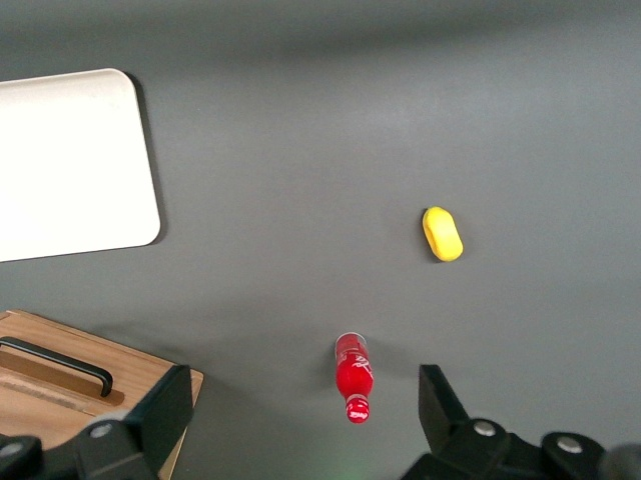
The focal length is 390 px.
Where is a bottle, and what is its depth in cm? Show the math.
Location: (355, 379)
Edges: (337, 381), (371, 374)
Size in the image = √((371 − 337)² + (381 − 374)²) = 35 px
Actual size ≈ 4.8 cm
Distance = focal length × actual size ÷ size in the image = 390 × 4.8 ÷ 35 = 53.5 cm
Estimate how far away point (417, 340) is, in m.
0.64
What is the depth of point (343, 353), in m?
0.58
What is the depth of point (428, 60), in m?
0.57
